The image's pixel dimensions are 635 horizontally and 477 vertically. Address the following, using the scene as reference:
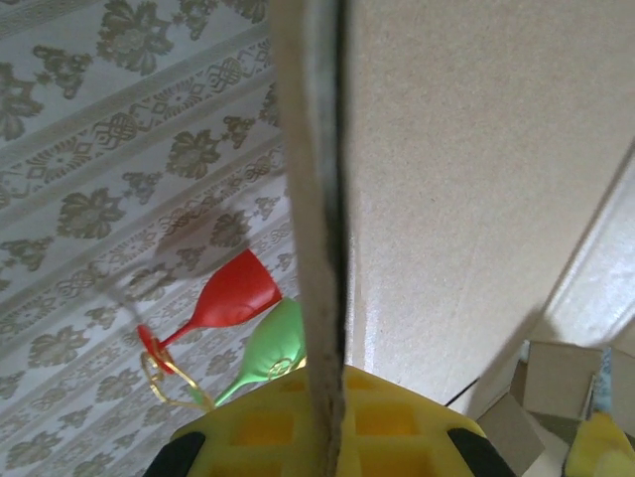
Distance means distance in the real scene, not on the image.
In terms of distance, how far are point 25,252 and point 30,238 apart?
18 millimetres

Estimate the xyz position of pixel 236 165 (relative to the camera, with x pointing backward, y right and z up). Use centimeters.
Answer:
(-52.3, -11.3, 9.8)

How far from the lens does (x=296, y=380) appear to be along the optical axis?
8.3cm

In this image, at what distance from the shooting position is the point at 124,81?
0.380 m

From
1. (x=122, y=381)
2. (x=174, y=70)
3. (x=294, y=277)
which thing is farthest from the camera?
(x=294, y=277)

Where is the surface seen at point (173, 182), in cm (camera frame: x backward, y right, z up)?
(-47.5, -18.1, 6.9)

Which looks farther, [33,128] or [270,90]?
[270,90]

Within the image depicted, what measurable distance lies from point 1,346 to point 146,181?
25.4 centimetres

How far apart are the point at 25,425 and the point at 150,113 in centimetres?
46.3

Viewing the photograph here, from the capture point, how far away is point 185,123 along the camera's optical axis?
1.455ft

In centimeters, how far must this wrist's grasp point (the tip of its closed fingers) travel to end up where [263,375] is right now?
41.6

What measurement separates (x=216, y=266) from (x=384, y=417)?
1.828 feet

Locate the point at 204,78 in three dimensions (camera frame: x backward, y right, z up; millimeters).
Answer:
(-430, -129, 178)

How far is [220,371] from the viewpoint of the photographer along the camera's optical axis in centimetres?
76.5

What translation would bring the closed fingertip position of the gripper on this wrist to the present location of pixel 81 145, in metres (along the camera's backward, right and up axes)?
(-0.292, -0.241, 0.129)

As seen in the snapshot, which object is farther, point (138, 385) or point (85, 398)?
point (138, 385)

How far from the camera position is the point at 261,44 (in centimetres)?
45.0

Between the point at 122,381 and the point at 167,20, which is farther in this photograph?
the point at 122,381

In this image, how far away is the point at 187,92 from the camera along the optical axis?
0.426 metres

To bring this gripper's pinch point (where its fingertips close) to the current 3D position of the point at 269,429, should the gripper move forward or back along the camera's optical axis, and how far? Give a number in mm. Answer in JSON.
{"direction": "back", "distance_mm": 20}

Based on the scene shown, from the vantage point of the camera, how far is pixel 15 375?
0.475 m

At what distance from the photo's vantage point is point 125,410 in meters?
0.643

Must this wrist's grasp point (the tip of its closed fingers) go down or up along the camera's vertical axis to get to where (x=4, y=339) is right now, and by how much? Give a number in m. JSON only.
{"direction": "down", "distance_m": 0.081}

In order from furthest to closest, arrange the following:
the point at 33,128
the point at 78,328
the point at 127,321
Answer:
the point at 127,321, the point at 78,328, the point at 33,128

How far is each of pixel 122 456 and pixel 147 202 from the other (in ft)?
1.727

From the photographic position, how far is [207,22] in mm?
399

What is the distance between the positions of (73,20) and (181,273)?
13.16 inches
